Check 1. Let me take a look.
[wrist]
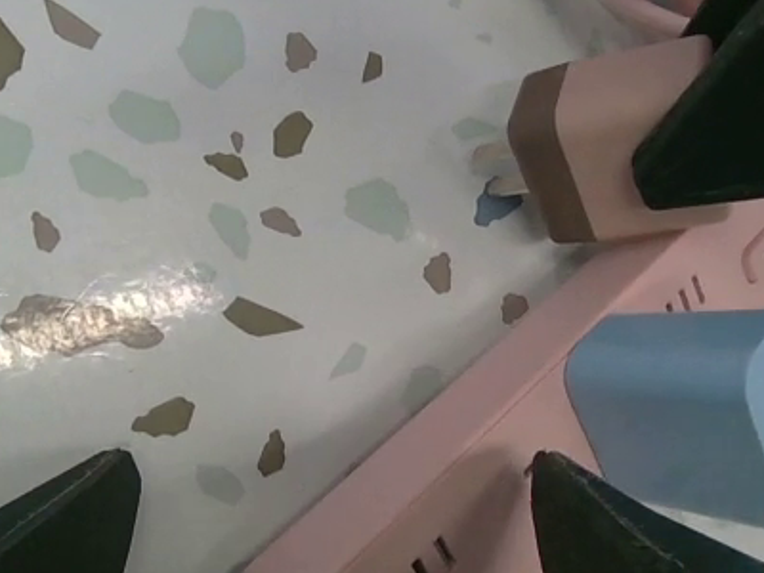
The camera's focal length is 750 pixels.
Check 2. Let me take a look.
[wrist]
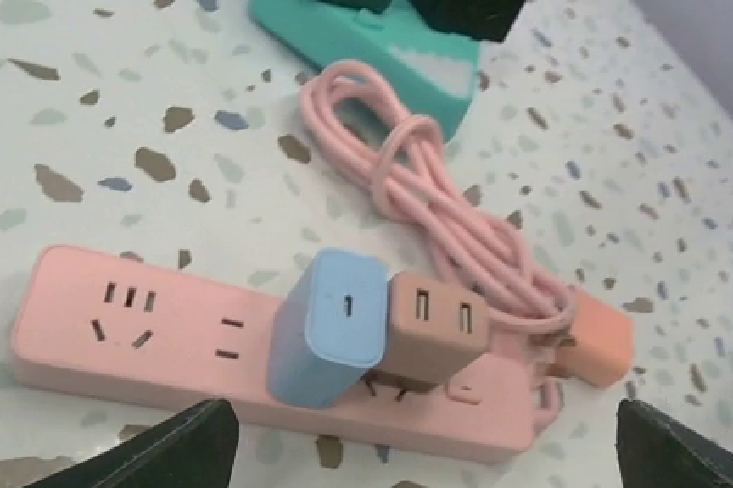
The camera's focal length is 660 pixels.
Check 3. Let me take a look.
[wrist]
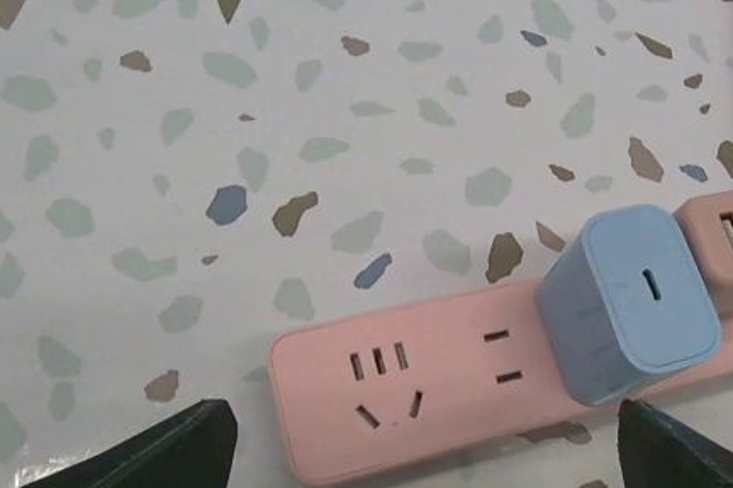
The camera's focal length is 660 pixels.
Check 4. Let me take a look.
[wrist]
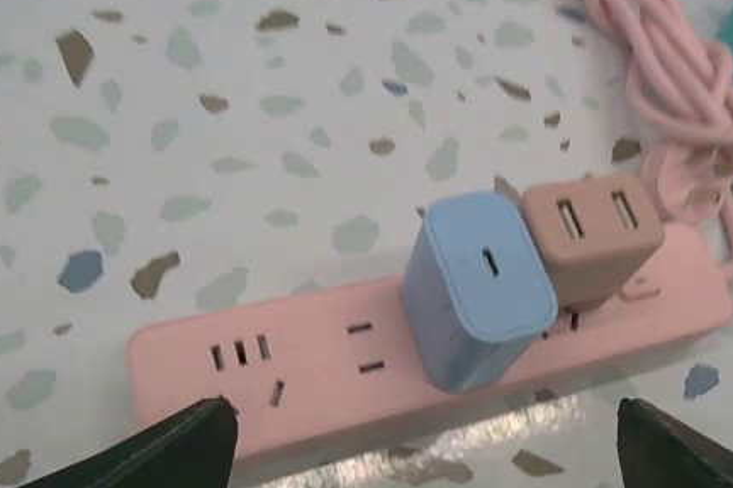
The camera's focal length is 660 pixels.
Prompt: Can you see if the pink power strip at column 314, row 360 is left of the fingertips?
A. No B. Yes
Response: B.

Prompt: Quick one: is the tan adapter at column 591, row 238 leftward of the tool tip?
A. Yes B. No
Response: B.

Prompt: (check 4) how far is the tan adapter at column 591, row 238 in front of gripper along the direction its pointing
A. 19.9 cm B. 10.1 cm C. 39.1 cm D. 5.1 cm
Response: D.

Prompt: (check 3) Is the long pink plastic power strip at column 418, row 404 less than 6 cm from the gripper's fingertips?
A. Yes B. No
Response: A.

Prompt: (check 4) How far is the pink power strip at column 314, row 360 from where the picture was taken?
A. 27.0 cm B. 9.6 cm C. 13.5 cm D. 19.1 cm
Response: D.

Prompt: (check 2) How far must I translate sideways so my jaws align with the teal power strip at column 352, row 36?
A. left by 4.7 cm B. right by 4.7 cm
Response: A.

